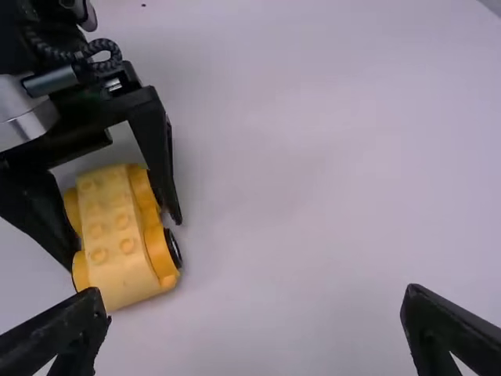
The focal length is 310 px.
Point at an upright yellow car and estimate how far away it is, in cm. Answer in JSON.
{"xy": [114, 235], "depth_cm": 17.5}
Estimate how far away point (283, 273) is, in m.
0.205
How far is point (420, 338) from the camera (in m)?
0.085
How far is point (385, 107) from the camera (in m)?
0.272
